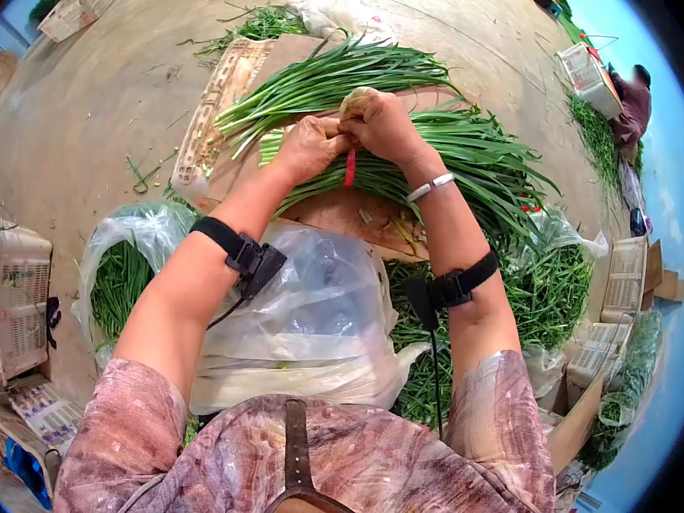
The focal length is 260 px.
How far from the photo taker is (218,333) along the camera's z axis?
33.7 centimetres

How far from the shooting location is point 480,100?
894 millimetres

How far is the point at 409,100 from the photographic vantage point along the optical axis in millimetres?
430

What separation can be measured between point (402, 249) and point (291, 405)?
0.949ft

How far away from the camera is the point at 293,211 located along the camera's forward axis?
1.296ft

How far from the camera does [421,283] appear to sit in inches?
11.82

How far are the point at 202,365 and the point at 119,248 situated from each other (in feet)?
1.853

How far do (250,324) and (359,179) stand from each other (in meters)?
0.248

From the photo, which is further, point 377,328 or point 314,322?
point 377,328

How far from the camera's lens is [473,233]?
0.256 m

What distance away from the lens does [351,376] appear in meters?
0.341

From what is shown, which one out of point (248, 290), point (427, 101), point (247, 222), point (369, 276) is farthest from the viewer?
point (427, 101)

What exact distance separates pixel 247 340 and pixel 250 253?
137 mm

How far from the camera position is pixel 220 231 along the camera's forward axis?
0.245 meters

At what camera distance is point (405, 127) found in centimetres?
25.5

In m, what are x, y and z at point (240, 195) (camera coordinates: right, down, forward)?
(-0.103, -0.063, 0.251)

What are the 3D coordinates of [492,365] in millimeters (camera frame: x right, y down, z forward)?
(137, 95, 191)

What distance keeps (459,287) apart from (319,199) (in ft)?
0.806

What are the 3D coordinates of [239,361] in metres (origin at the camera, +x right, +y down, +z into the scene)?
(-0.144, 0.151, 0.333)

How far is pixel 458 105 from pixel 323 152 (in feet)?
1.180

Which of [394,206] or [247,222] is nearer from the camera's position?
[247,222]

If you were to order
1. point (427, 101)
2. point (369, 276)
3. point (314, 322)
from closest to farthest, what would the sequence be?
1. point (314, 322)
2. point (369, 276)
3. point (427, 101)
